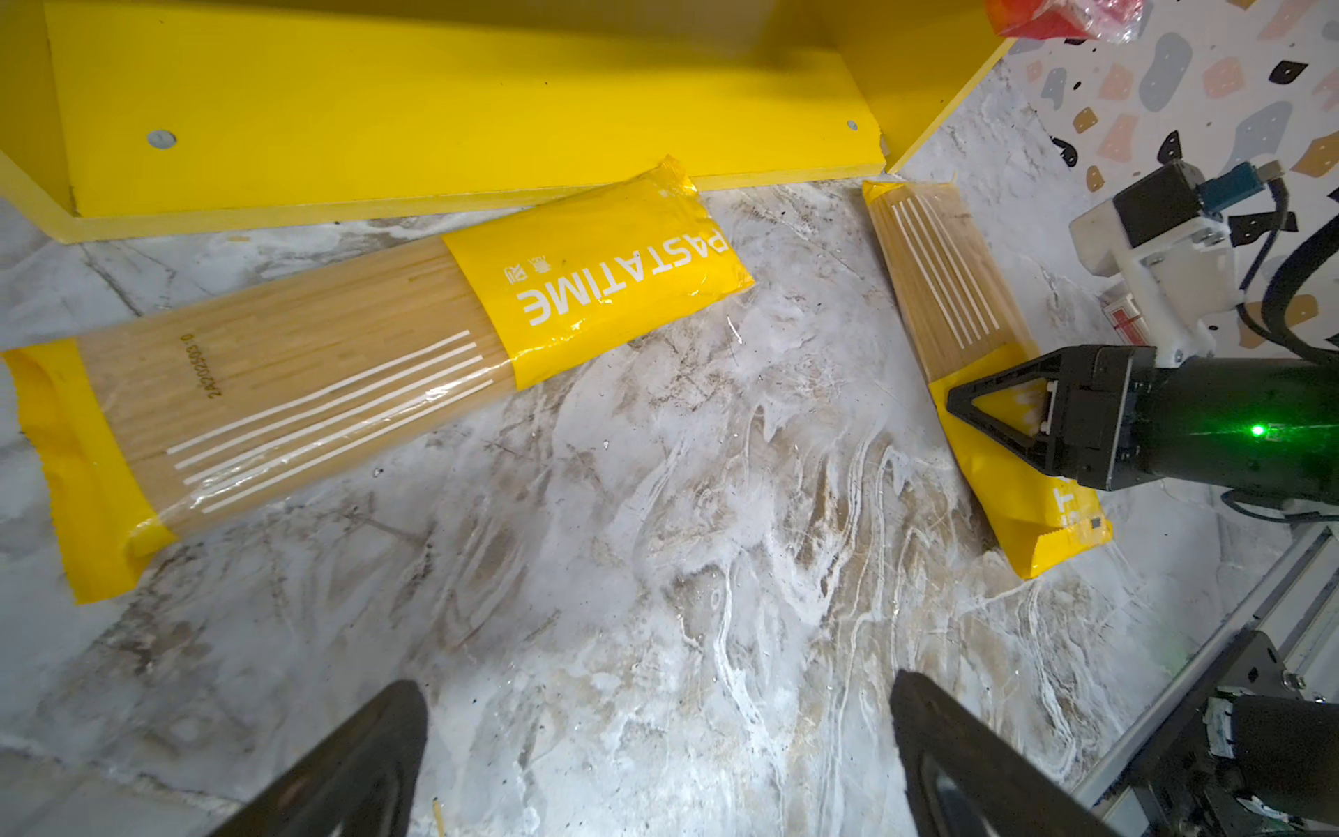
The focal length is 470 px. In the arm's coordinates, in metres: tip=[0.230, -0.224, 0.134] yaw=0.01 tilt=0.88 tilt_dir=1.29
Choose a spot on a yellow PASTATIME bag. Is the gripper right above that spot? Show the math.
Yellow PASTATIME bag: at (583, 271)
Going straight down, the gripper lands at: (560, 672)
Gap right in the image: about -0.006 m, ignoring height (the point only appears right of the landing spot because of the viewpoint)
Gap up in the image: about 0.168 m
Image right, in the arm's axes = (cos(yaw), sin(yaw)) = (cos(0.01), sin(0.01)) = (1.000, 0.010)
Image up, in the arm's axes = (-sin(yaw), cos(yaw)) = (-0.010, 1.000)
Move = gap right * image right + gap up * image up = -0.006 * (1.000, 0.010) + 0.168 * (-0.010, 1.000) = (-0.008, 0.168) m
New position = tip + move = (0.230, -0.224) + (-0.008, 0.168) = (0.222, -0.056) m
Distance to move = sqrt((-0.008)^2 + 0.168^2) = 0.168 m
Lined up (within 0.02 m)? 0.168 >= 0.02, so no
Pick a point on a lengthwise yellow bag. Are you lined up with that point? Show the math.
Lengthwise yellow bag: at (955, 298)
Going straight down, the gripper lands at: (560, 672)
Gap right in the image: about 0.248 m
Gap up in the image: about 0.214 m
Image right, in the arm's axes = (cos(yaw), sin(yaw)) = (cos(0.01), sin(0.01)) = (1.000, 0.010)
Image up, in the arm's axes = (-sin(yaw), cos(yaw)) = (-0.010, 1.000)
Move = gap right * image right + gap up * image up = 0.248 * (1.000, 0.010) + 0.214 * (-0.010, 1.000) = (0.246, 0.216) m
New position = tip + move = (0.230, -0.224) + (0.246, 0.216) = (0.476, -0.008) m
Distance to move = sqrt(0.246^2 + 0.216^2) = 0.327 m
Lined up (within 0.02 m)? 0.327 >= 0.02, so no
